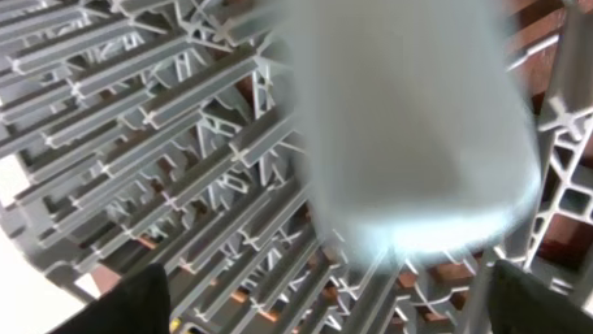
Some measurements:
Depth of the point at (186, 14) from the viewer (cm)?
25.1 centimetres
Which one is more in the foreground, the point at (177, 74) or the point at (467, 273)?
the point at (467, 273)
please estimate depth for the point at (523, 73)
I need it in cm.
16.7 centimetres
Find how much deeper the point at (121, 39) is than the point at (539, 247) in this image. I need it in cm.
8.1 centimetres
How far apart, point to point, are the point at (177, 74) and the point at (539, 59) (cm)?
22.1 centimetres
